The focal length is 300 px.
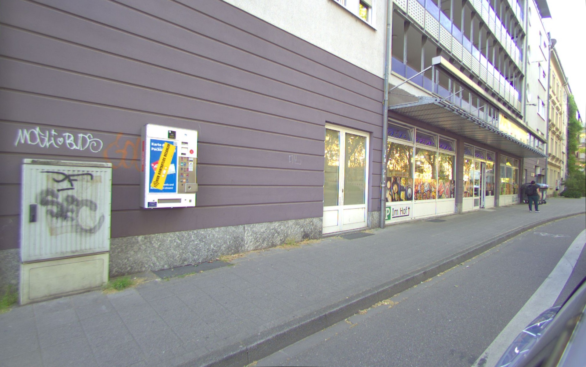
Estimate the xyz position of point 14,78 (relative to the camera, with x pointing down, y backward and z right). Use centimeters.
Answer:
(-100, -311, -282)

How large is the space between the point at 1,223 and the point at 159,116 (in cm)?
199

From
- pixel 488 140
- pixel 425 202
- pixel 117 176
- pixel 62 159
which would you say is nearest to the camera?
pixel 62 159

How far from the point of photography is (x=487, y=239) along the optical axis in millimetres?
7326

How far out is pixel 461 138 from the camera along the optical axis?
41.0ft

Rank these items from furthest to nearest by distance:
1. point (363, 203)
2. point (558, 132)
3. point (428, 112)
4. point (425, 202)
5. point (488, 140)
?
1. point (558, 132)
2. point (488, 140)
3. point (425, 202)
4. point (428, 112)
5. point (363, 203)

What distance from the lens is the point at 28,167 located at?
296 centimetres

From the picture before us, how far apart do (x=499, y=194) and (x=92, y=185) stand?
19.4 meters

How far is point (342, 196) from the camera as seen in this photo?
7.21 m

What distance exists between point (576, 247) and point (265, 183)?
25.1 ft

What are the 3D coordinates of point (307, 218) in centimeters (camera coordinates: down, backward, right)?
(75, -619, 37)

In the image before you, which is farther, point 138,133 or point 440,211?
point 440,211

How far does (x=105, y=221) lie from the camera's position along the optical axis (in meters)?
3.43

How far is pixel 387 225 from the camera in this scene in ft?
27.1

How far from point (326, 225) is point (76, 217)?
475 cm

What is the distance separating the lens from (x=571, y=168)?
44637 mm

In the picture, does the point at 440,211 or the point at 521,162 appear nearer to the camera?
the point at 440,211

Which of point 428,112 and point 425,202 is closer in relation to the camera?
point 428,112

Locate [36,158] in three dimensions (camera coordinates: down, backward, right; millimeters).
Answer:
(-214, -3089, -2580)

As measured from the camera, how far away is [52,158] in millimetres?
3175

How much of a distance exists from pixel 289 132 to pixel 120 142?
2944 millimetres

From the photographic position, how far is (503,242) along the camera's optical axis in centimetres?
779

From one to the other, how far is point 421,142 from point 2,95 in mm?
12437
